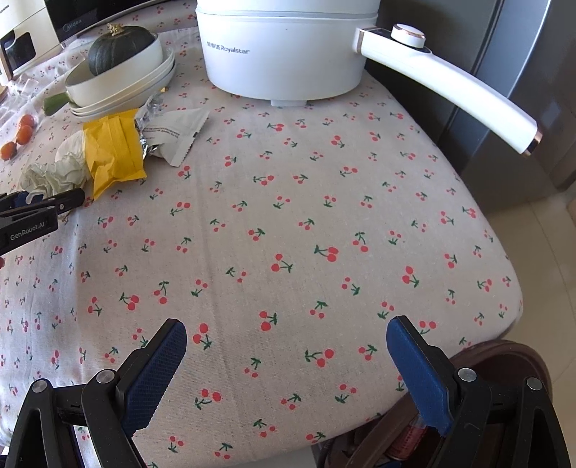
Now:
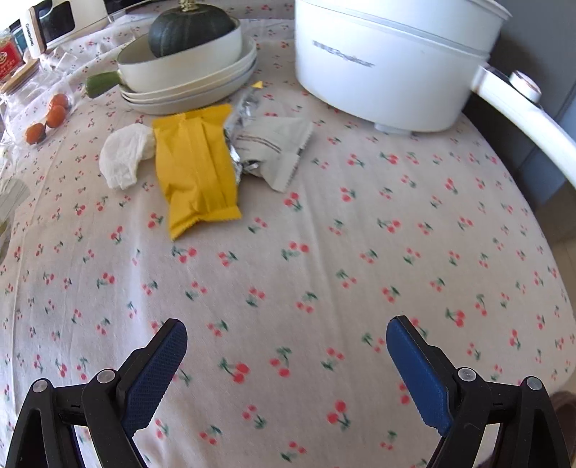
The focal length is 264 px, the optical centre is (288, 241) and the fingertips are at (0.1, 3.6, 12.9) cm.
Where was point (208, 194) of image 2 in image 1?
[122, 164]
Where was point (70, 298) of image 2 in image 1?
[33, 271]
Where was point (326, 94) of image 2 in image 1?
[225, 84]
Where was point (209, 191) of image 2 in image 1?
[123, 161]
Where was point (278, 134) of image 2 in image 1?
[178, 123]
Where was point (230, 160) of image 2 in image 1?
[139, 141]
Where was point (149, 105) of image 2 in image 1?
[91, 115]
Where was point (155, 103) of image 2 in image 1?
[95, 113]
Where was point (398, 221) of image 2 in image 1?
[273, 176]
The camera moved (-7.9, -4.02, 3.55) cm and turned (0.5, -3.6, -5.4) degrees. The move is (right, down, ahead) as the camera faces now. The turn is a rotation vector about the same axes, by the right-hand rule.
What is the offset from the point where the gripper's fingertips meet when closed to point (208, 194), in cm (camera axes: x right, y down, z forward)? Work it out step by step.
Same point in image 1: (122, 164)
Lens distortion: too large to triangulate
Depth by eye ≈ 16.9 cm
Right of the camera ≈ -5.4 cm
Down from the camera ≈ -3.1 cm
From the fingertips = (right, down, depth) - fingertips = (-5.4, -3.1, 16.9) - (0.1, 3.6, 12.9) = (-5.5, -6.7, 4.0) cm
If I closed now, would that point be between the fingertips? no
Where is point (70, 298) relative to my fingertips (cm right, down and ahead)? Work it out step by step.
Same point in image 1: (33, 271)
Lens distortion: too large to triangulate
Depth by eye ≈ 15.9 cm
Right of the camera ≈ -18.0 cm
Down from the camera ≈ 4.7 cm
From the fingertips = (right, down, depth) - fingertips = (-18.0, 4.7, 15.9) - (0.1, 3.6, 12.9) = (-18.1, 1.1, 3.0) cm
If I closed now, would that point be between the fingertips? no
